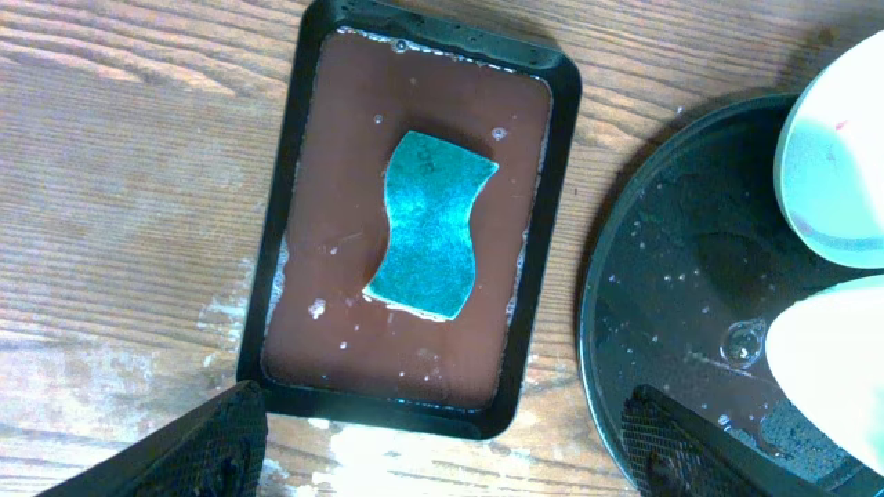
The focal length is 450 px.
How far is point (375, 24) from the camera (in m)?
0.306
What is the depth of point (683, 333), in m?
0.357
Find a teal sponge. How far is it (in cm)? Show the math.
Pixel: (431, 225)
Edges: (412, 314), (447, 143)
Size in pixels = sqrt((447 - 412)**2 + (314 - 143)**2) = 175 px
Real size ~ 12.1 cm
Distance from the camera = focal length * real size / size in pixels = 450 * 12.1 / 175 = 31.1 cm
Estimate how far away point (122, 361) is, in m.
0.308
